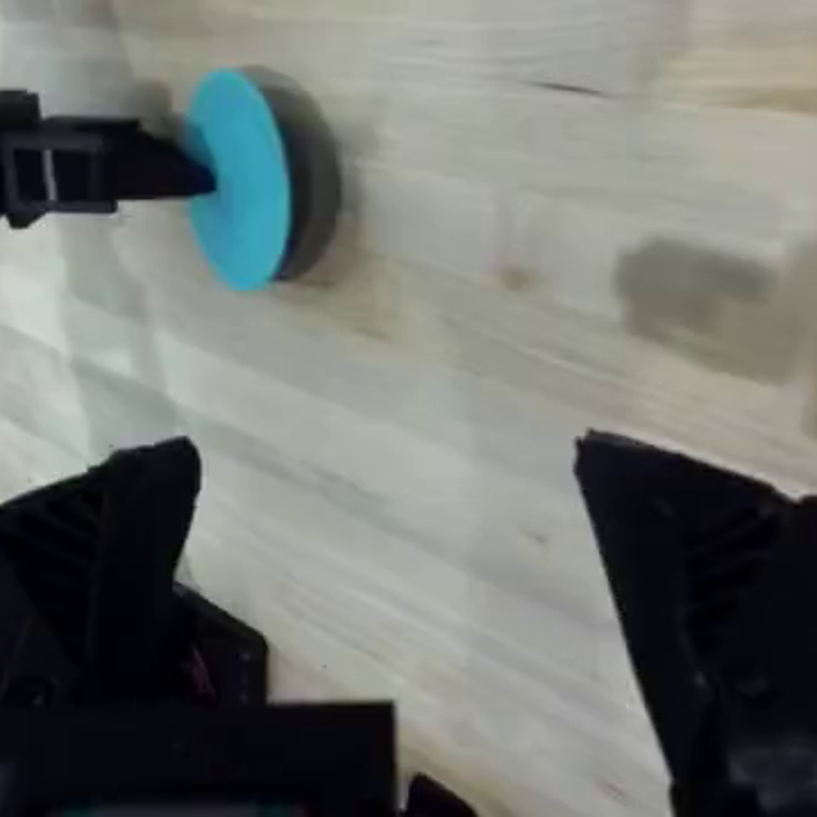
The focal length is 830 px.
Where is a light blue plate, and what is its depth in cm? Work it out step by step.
Location: (232, 137)
Opposite edges: (227, 70), (249, 289)
Apparent size = sqrt((249 - 227)^2 + (289 - 70)^2) = 220 px
Physical size ≈ 11.3 cm
Depth = focal length * physical size / apparent size = 830 * 11.3 / 220 = 42.6 cm
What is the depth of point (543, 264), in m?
0.373
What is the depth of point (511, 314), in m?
0.390
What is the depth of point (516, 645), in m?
0.446
